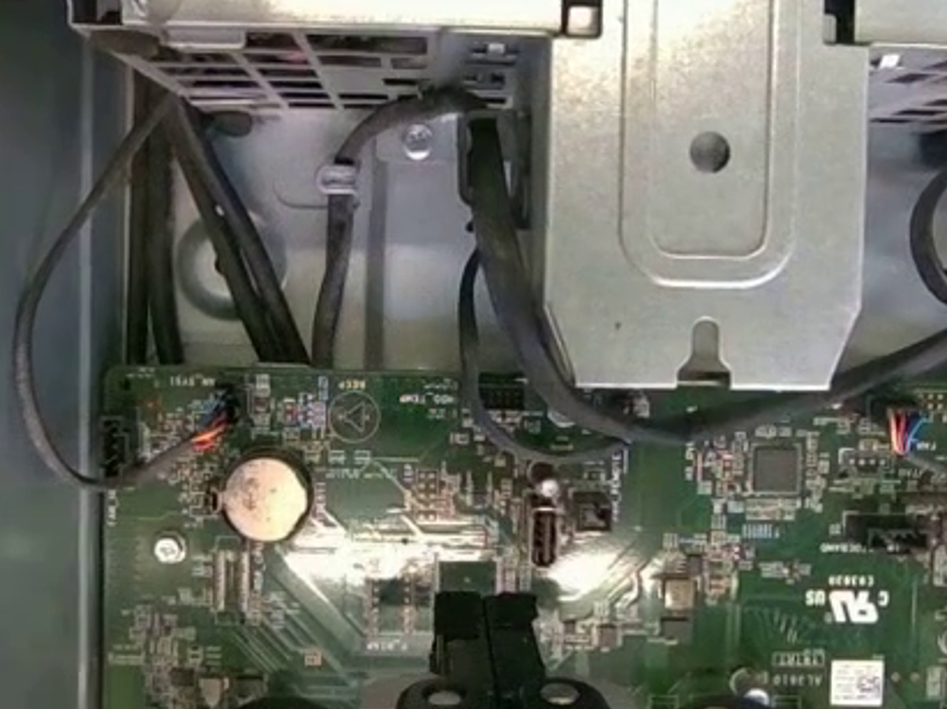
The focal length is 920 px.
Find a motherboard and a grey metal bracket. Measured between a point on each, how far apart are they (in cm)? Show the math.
Motherboard: at (788, 566), depth ≈ 22.2 cm
Grey metal bracket: at (701, 132), depth ≈ 13.7 cm
Gap in the image plane ≈ 10.4 cm
Depth gap = 22.2 − 13.7 = 8.5 cm
Straight-line distance = √(gap in the image plane² + depth gap²) = √(10.4² + 8.5²) = 13.4 cm
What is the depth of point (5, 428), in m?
0.175
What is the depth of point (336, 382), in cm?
22.0
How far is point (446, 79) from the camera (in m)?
0.180
